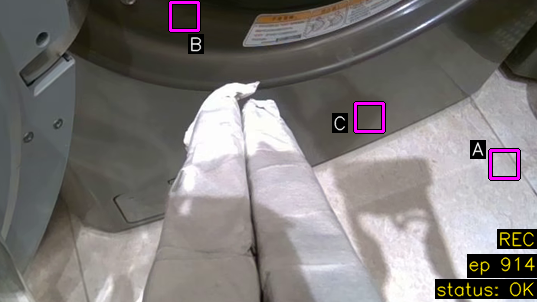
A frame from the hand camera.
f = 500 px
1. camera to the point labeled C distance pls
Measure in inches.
Approx. 28.2 in
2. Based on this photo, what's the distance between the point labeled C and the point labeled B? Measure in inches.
Approx. 14.5 in
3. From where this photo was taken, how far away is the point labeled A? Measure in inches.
Approx. 32.1 in
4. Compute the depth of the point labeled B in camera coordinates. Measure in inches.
Approx. 16.6 in
